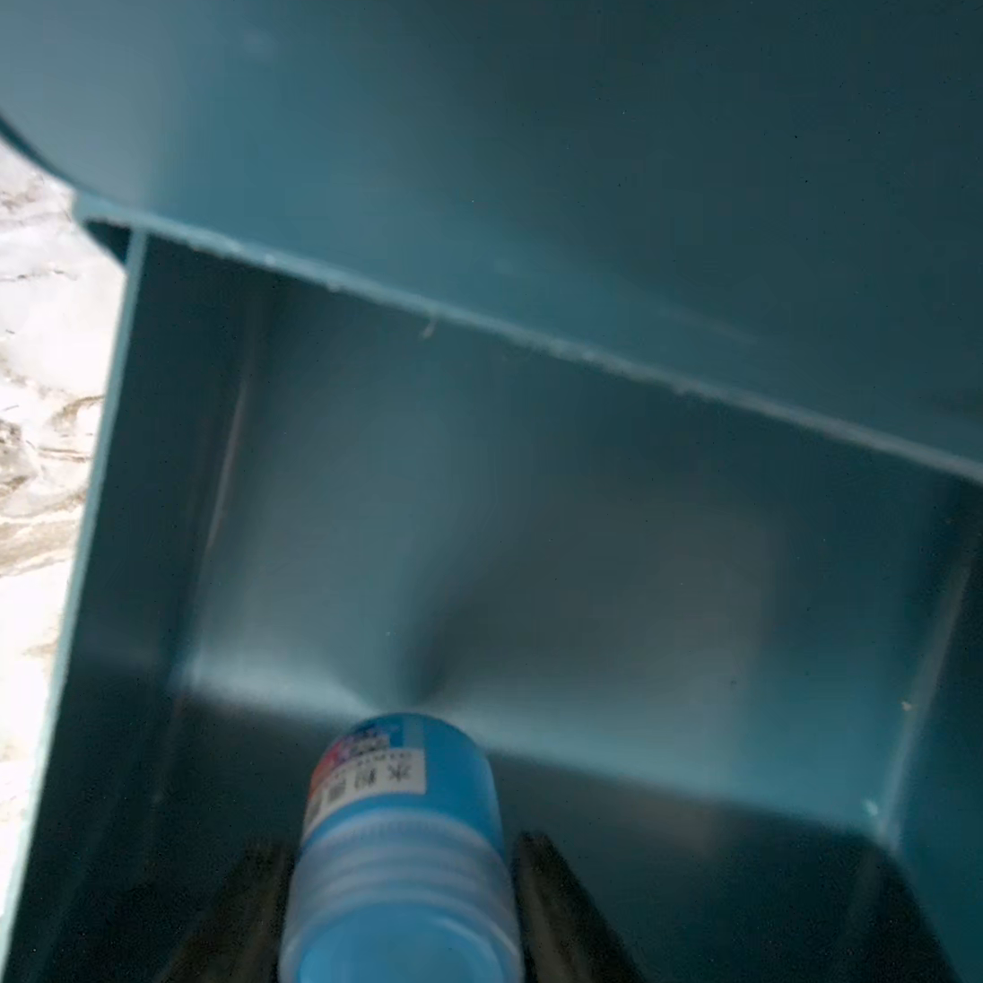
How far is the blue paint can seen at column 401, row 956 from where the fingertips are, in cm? Around 2.2 cm
